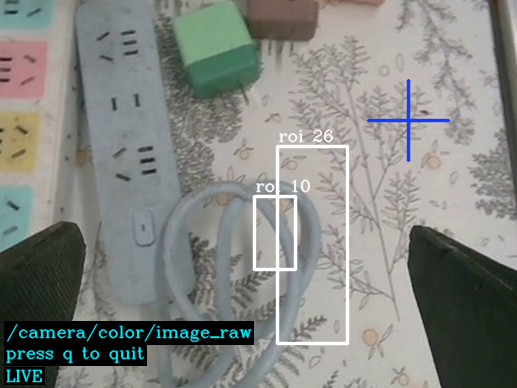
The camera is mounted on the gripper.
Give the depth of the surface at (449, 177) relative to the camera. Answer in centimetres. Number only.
31.3
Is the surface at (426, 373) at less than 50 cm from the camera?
yes
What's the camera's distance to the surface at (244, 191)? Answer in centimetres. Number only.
27.6
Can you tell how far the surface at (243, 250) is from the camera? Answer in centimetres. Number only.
30.4
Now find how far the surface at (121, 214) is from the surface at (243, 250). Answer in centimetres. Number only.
7.2
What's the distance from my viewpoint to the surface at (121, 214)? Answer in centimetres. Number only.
27.9
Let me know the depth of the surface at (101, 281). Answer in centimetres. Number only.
30.1
